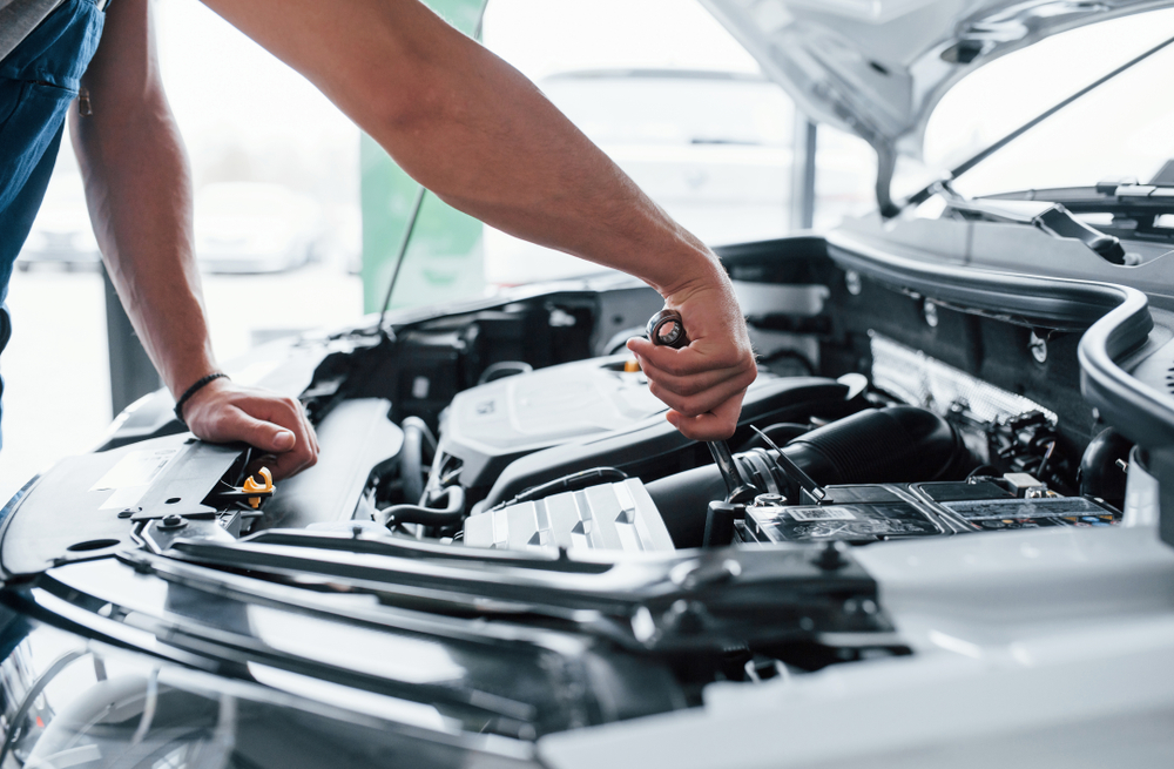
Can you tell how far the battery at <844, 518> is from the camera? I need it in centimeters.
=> It's roughly 92.2 cm from the lens.
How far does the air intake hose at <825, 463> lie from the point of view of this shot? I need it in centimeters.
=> That's 114.3 cm.
